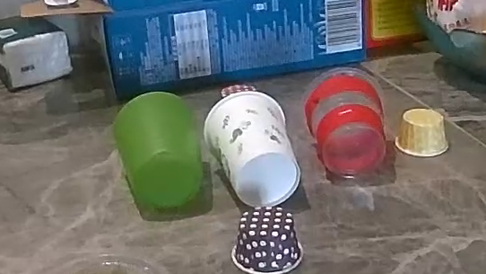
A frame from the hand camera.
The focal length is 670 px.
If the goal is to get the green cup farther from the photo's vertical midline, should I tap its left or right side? Right.
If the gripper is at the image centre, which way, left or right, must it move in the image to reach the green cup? Left.
